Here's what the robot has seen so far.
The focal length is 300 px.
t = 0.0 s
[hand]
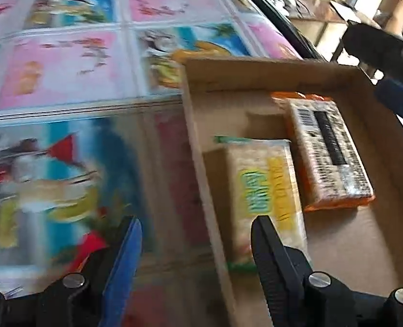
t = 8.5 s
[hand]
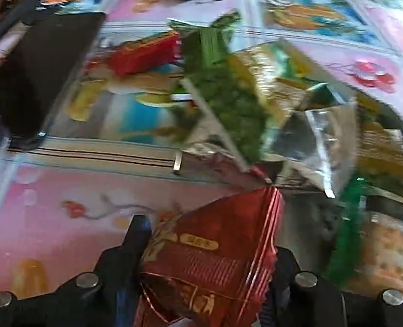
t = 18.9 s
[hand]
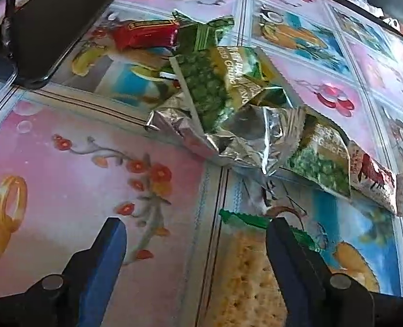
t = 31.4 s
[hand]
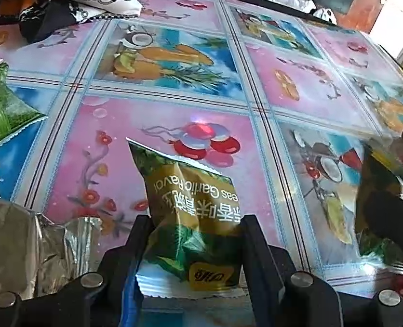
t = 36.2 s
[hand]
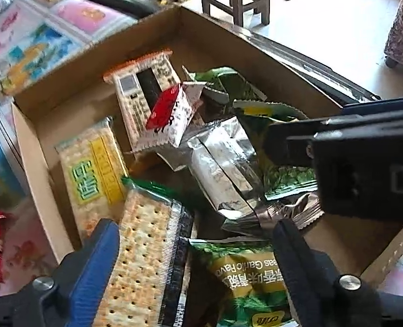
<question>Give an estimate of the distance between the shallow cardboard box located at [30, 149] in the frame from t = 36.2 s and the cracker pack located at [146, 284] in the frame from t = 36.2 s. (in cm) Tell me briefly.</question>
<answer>I get 16.1 centimeters.</answer>
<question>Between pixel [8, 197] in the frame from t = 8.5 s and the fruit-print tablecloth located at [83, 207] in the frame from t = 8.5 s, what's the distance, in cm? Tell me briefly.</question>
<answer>I'd say 4.7 centimeters.</answer>
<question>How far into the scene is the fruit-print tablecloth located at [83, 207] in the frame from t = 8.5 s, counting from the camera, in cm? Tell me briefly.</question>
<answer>It's 13.6 centimeters away.</answer>
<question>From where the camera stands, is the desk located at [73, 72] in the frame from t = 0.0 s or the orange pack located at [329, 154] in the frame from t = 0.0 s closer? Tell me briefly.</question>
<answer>The nearer one is the orange pack.</answer>
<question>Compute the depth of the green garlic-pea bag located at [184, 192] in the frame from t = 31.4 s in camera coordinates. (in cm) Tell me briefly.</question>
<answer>About 10.5 centimeters.</answer>
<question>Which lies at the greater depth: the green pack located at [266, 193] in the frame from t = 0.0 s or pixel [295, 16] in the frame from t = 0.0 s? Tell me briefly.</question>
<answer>Pixel [295, 16] in the frame from t = 0.0 s is farther.</answer>
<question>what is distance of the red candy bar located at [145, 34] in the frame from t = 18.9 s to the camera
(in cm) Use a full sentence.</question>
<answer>The camera is 21.7 centimeters from the red candy bar located at [145, 34] in the frame from t = 18.9 s.</answer>
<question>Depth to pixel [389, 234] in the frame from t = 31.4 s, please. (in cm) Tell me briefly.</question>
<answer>Roughly 11.2 centimeters from the viewpoint.</answer>
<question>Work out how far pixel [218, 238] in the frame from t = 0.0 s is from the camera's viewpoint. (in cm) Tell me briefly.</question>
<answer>Its depth is about 16.8 centimeters.</answer>
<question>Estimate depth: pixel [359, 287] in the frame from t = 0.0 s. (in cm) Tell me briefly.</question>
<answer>Depth: 18.5 centimeters.</answer>
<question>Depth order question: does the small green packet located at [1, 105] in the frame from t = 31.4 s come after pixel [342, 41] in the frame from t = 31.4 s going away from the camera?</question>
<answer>No</answer>
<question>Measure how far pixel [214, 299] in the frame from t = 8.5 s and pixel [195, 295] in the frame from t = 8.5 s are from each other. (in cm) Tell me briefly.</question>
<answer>Best guess: 0.6 centimeters.</answer>
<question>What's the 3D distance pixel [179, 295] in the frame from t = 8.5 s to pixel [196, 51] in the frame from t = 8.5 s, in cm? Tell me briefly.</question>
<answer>About 14.8 centimeters apart.</answer>
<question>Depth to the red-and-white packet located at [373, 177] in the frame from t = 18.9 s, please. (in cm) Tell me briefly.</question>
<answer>18.5 centimeters from the camera.</answer>
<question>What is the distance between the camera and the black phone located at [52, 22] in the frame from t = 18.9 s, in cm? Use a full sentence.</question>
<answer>The black phone located at [52, 22] in the frame from t = 18.9 s sits about 20.5 centimeters away.</answer>
